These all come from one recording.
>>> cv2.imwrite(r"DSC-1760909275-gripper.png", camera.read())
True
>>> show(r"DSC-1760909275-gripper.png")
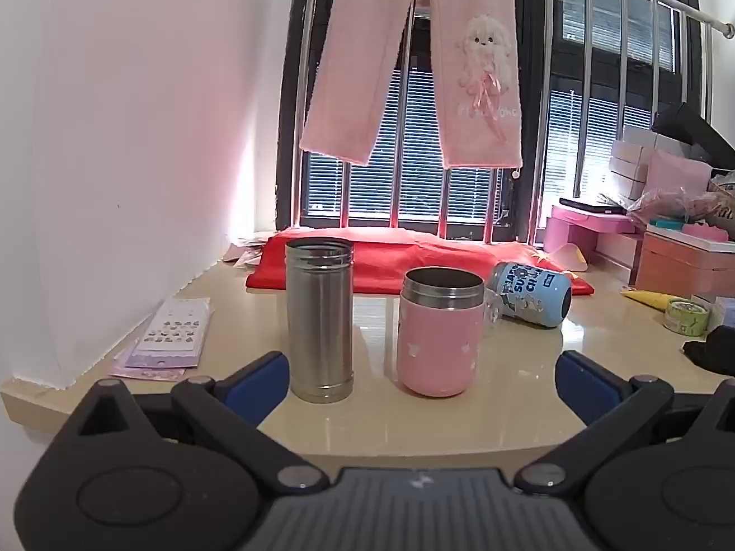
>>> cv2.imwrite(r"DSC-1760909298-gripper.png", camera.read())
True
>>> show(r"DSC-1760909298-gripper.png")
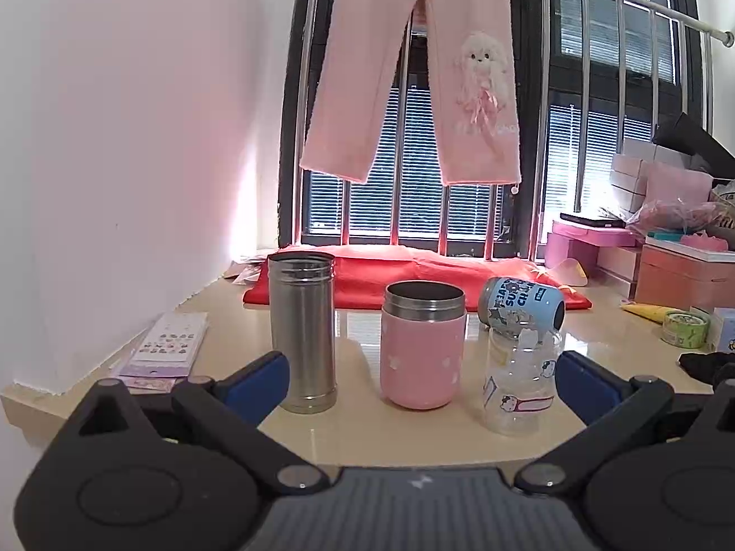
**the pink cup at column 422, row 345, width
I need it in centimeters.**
Somewhere near 7.8 centimetres.

